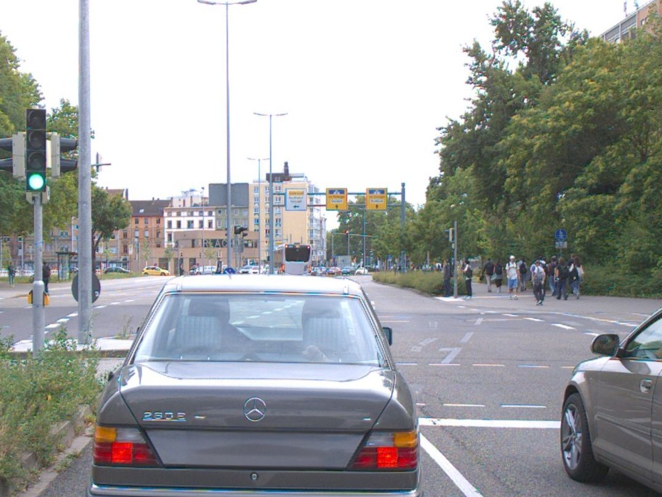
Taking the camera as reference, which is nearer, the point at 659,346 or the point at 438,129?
the point at 659,346

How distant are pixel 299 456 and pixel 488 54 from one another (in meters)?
68.7

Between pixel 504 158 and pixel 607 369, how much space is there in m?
60.2

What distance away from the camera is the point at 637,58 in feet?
148

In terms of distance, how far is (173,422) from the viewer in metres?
4.39

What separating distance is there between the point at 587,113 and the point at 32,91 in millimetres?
41020

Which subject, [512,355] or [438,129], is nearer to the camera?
[512,355]

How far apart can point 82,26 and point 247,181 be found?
26.5 m

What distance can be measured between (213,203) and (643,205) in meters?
19.5

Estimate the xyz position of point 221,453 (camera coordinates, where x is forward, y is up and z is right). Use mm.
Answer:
(4399, -852, -479)

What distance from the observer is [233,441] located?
446 centimetres

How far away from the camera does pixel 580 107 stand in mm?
49992

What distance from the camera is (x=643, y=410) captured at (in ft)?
21.6

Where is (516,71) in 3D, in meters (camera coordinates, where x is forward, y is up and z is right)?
(71.72, 11.76, 12.97)

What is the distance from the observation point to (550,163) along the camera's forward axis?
56.0 metres

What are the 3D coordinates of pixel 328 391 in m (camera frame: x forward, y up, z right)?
(4.48, -0.60, -0.01)

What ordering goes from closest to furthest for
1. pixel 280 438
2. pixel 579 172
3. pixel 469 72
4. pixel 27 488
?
pixel 280 438 < pixel 27 488 < pixel 579 172 < pixel 469 72

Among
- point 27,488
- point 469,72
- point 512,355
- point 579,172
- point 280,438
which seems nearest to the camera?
point 280,438

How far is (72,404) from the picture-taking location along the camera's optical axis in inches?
313

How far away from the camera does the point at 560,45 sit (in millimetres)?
72672

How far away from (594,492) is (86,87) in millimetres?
12728

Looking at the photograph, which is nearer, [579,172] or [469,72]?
[579,172]

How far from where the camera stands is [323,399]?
4441mm
